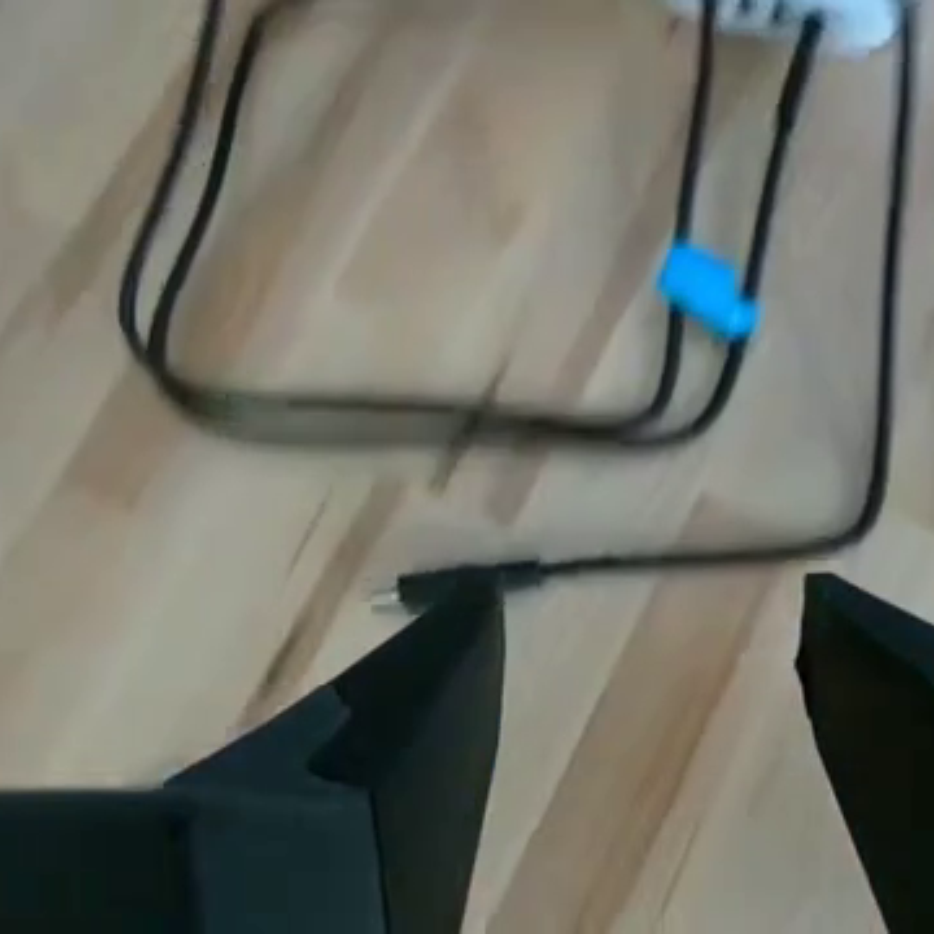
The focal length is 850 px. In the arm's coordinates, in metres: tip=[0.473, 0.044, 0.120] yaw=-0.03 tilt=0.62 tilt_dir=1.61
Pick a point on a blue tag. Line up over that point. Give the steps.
Blue tag: at (706, 289)
Spot straight below the gripper: (643, 655)
Error right in the picture ≈ 0.020 m
Error up in the picture ≈ 0.102 m
Picture right, in the arm's axes = (cos(yaw), sin(yaw)) = (cos(-0.03), sin(-0.03)) = (1.000, -0.030)
Picture up, in the arm's axes = (-sin(yaw), cos(yaw)) = (0.030, 1.000)
Move = error right × picture right + error up × picture up = 0.020 × (1.000, -0.030) + 0.102 × (0.030, 1.000) = (0.023, 0.101) m
Goal = tip + move = (0.473, 0.044) + (0.023, 0.101) = (0.496, 0.145) m
Length of the move = √(0.023² + 0.101²) = 0.104 m
Lined up already (within 0.02 m)? 0.104 ≥ 0.02, so no
